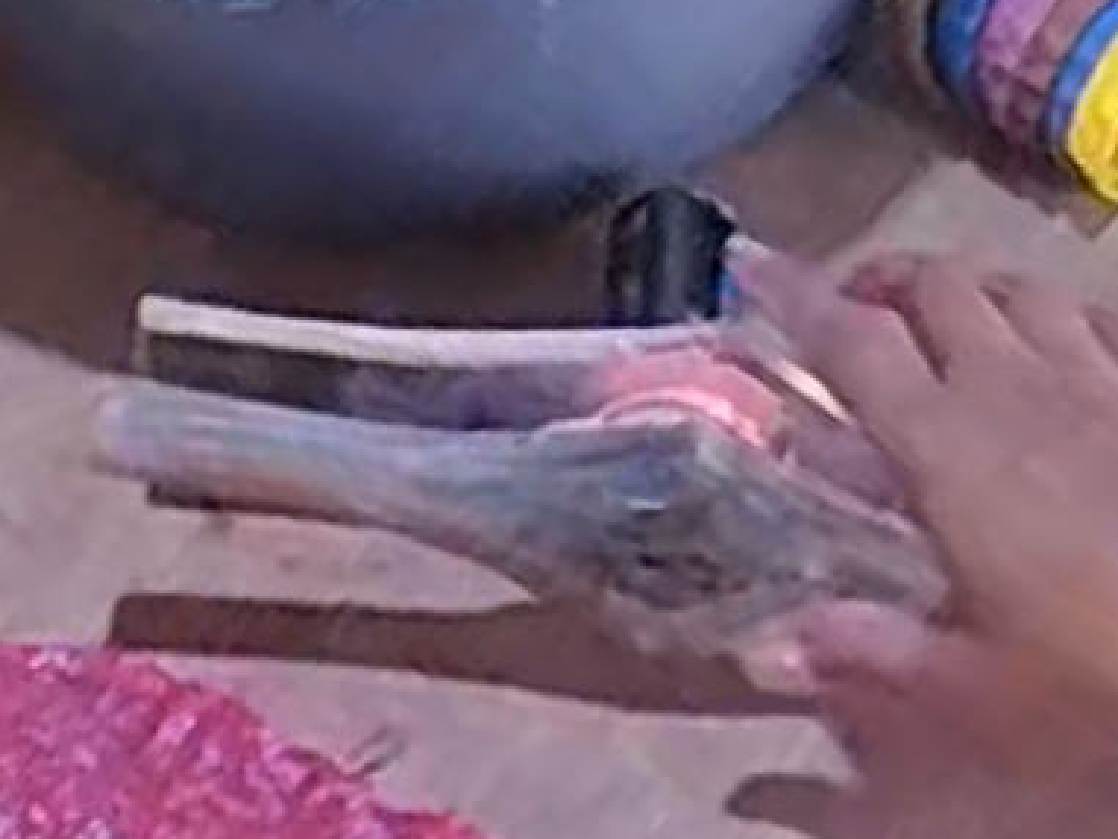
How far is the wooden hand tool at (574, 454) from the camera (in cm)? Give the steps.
Opposite edges: (135, 330), (941, 568)
Physical size across the view ≈ 21.8 cm
Apparent size = √((941 − 135)² + (568 − 330)²) = 840 px
Focal length ≈ 2180 px
Depth = focal length × physical size / apparent size = 2180 × 21.8 / 840 = 56.6 cm
